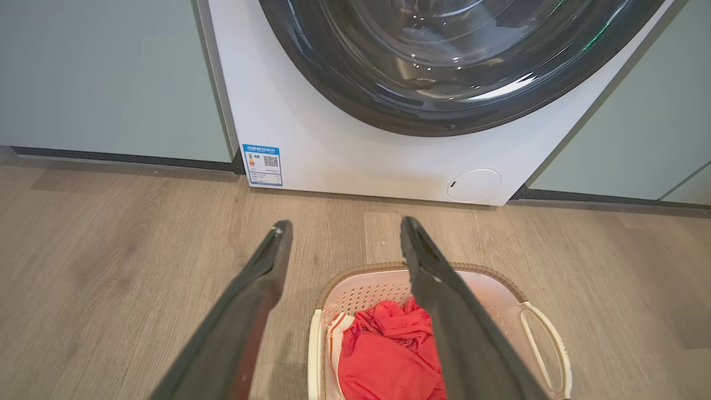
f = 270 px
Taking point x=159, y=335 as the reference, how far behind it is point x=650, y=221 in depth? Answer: 33.5cm
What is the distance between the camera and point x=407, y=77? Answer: 38.5cm
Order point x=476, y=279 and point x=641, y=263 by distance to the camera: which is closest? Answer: Point x=476, y=279
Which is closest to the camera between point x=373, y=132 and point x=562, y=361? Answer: Point x=562, y=361
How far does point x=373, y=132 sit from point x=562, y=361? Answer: 40.3cm
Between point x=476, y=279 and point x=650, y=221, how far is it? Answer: 77.3cm
